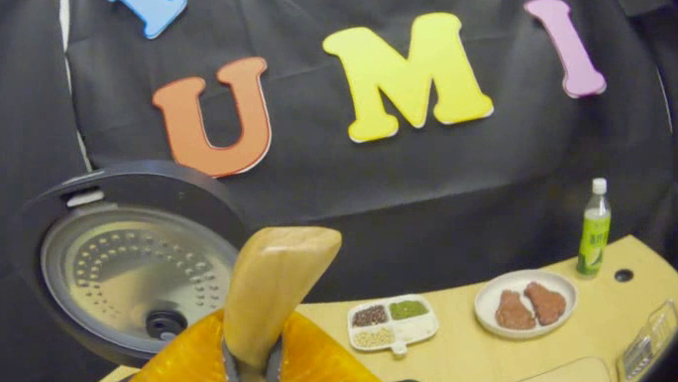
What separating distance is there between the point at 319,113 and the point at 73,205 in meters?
0.60

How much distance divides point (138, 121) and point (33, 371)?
2.819 feet

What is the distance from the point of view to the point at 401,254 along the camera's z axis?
0.73 meters

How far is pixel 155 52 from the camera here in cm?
66.7

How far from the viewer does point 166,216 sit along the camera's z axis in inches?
6.37

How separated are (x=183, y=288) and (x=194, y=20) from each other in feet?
2.56

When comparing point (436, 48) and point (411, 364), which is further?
point (436, 48)

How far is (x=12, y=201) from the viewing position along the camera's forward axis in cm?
46.4

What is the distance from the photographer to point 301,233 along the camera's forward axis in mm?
99

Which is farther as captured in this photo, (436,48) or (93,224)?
(436,48)

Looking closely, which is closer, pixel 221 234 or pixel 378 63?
pixel 221 234

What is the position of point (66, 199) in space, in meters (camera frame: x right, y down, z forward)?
(-0.154, 0.007, 0.135)

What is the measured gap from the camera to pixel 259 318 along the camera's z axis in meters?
0.10

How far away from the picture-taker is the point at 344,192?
715 millimetres

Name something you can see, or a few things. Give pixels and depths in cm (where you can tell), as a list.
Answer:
- wire basket (646, 344)
- green bottle (594, 240)
- cooker lid (131, 275): 18.2 cm
- wooden spoon (273, 285): 9.4 cm

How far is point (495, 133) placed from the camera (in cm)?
67.2

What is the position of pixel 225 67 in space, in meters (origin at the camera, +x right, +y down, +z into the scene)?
(-0.254, -0.335, 0.675)

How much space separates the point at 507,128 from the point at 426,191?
0.861 feet
